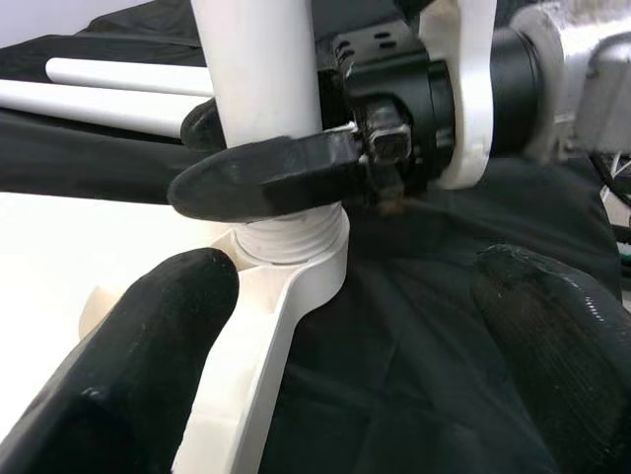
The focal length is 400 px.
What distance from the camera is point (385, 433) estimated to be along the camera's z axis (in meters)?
0.14

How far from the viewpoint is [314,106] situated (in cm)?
13.5

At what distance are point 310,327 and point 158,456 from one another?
0.12 metres

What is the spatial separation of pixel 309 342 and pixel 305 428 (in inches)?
1.44

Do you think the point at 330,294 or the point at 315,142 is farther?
the point at 330,294

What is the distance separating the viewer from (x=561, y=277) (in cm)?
7.3

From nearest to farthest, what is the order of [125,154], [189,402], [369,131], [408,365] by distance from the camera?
[189,402] → [369,131] → [408,365] → [125,154]

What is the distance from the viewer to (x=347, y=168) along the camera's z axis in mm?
120

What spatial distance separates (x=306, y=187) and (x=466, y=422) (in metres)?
0.10

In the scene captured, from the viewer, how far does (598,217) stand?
0.691ft

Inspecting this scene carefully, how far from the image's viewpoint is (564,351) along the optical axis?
0.07 m

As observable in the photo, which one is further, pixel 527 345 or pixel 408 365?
pixel 408 365

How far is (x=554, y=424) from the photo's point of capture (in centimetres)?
6.8

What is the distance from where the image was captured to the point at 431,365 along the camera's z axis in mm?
161

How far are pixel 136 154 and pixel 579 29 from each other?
235 mm

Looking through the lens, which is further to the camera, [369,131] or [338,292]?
[338,292]

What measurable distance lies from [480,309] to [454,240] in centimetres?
11.4

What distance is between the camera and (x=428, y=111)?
118 millimetres

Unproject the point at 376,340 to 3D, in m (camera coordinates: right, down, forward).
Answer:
(0.024, 0.045, 0.172)

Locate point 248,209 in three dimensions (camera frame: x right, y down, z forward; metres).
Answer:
(-0.023, -0.008, 0.128)

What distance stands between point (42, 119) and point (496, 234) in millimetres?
314

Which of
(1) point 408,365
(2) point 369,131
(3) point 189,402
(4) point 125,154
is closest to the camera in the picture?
(3) point 189,402

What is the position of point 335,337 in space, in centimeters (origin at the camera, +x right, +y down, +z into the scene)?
(0.7, 4.5, 17.6)
